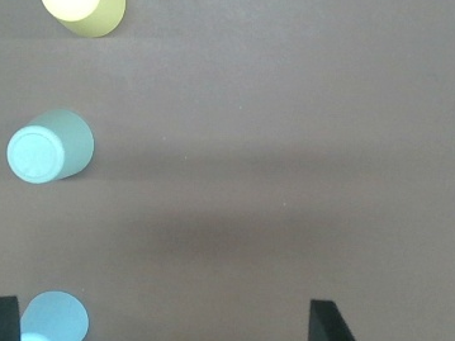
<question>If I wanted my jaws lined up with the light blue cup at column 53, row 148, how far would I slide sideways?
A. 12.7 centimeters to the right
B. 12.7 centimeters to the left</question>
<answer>B</answer>
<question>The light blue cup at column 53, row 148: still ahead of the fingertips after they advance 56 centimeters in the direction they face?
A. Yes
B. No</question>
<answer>B</answer>
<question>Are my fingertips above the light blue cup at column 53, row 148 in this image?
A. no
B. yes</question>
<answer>A</answer>
